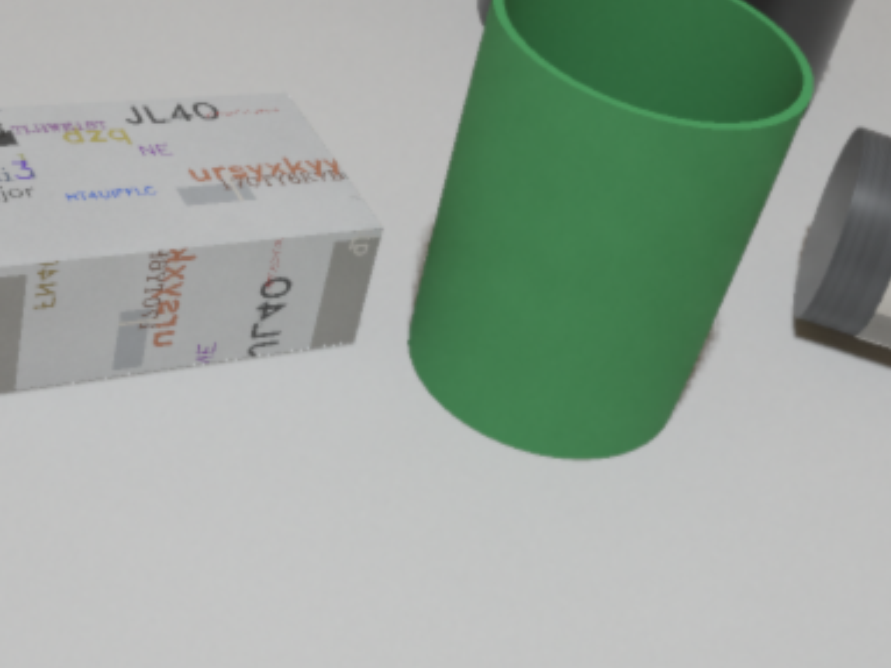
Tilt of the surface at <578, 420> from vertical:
2°
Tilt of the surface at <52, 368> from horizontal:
90°
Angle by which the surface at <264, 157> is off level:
0°
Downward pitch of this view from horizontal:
37°
